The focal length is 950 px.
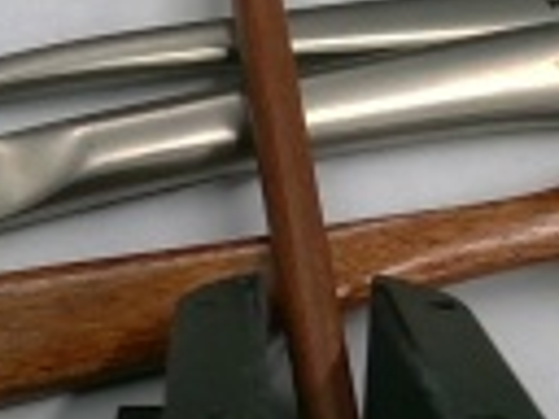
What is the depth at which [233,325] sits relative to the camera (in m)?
0.086

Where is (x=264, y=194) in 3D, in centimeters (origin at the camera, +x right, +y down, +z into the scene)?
(-0.2, -0.2, 11.4)

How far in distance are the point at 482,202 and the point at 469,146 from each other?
0.016m

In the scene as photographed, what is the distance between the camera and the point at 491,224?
116mm

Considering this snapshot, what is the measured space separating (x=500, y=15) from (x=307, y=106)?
34mm

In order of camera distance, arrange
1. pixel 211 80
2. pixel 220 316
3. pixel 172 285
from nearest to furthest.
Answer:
pixel 220 316, pixel 172 285, pixel 211 80

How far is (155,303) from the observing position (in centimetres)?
11.1

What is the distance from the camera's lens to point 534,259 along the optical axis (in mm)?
117

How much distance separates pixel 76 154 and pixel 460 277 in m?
0.050

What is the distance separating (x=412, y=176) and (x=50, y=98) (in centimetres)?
5.0

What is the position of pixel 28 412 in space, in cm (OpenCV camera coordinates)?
(-3.0, 2.4, 10.8)

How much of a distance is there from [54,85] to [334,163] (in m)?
0.039

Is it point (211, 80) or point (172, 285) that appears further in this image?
point (211, 80)

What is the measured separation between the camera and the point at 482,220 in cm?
11.7

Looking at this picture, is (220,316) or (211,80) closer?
(220,316)

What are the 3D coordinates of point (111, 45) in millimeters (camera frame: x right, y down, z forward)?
(-23, -22, 129)

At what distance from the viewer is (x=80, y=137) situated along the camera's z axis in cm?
12.1

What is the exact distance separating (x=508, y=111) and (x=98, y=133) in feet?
0.183

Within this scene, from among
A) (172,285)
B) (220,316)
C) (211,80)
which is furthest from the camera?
(211,80)

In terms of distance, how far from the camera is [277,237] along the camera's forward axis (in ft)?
0.342

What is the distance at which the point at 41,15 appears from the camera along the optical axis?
13.8 centimetres

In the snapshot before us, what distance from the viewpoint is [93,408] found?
0.359 ft
